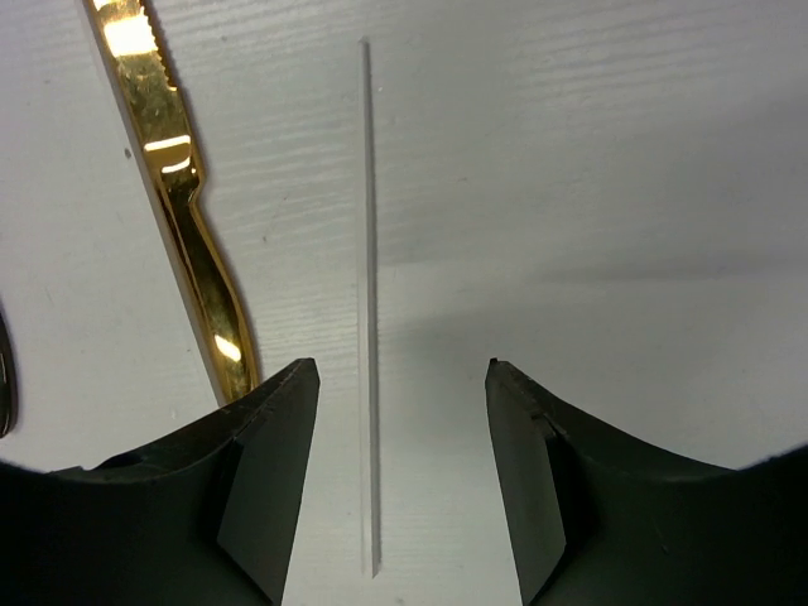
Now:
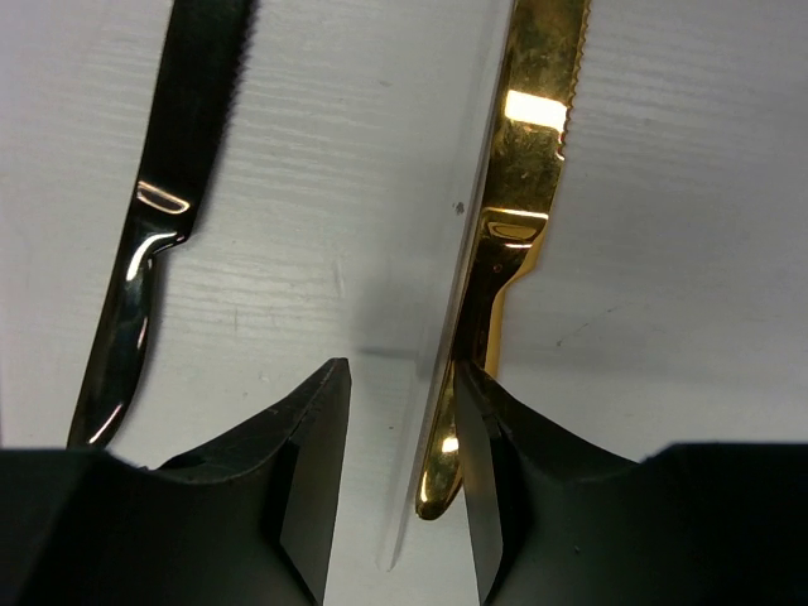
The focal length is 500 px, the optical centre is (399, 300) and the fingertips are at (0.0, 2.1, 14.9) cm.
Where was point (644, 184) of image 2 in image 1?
[249, 86]
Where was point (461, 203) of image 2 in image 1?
[126, 149]
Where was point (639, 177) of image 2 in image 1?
[242, 82]
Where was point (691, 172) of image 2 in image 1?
[277, 64]
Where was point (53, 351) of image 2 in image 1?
out of view
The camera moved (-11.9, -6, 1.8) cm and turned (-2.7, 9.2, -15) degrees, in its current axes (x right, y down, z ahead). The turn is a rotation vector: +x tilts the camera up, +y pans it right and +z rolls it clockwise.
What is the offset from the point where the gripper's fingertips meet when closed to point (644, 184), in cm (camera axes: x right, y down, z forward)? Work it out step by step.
Match in image 1: (249, 86)
Lens distortion: small
With the camera's turn undone = (249, 86) rotated by (2.7, -9.2, 15) degrees = (223, 0)
Parallax in x = 223 - 644 = -421 px
Pixels from centre = 223 - 399 = -176 px
Depth = (focal length * move right - pixels from centre * move ahead) / parallax = (500 * (-11.9) - (-176) * 1.8) / (-421) = (-5950 - (-316.8)) / (-421) = -5633.2 / (-421) = 13.4 cm
Right of the camera = (x - centre x) * depth / focal length = (644 - 399) * 13.4 / 500 = 6.6 cm
Down from the camera = (y - centre y) * depth / focal length = (184 - 300) * 13.4 / 500 = -3.1 cm
From the fingertips = (right, down, depth) - fingertips = (6.6, -3.1, 13.4) - (0.0, 2.1, 14.9) = (6.6, -5.2, -1.5) cm
Would closing now pinch that exact spot? no
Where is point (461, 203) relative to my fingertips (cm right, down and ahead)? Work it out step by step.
Match in image 1: (126, 149)
Lens distortion: small
With the camera's turn undone = (126, 149) rotated by (2.7, -9.2, 15) degrees = (65, 20)
Parallax in x = 65 - 461 = -396 px
Pixels from centre = 65 - 399 = -334 px
Depth = (focal length * move right - pixels from centre * move ahead) / parallax = (500 * (-11.9) - (-334) * 1.8) / (-396) = (-5950 - (-601.2)) / (-396) = -5348.8 / (-396) = 13.5 cm
Right of the camera = (x - centre x) * depth / focal length = (461 - 399) * 13.5 / 500 = 1.7 cm
Down from the camera = (y - centre y) * depth / focal length = (203 - 300) * 13.5 / 500 = -2.6 cm
From the fingertips = (right, down, depth) - fingertips = (1.7, -2.6, 13.5) - (0.0, 2.1, 14.9) = (1.7, -4.7, -1.4) cm
Would closing now pinch that exact spot? no
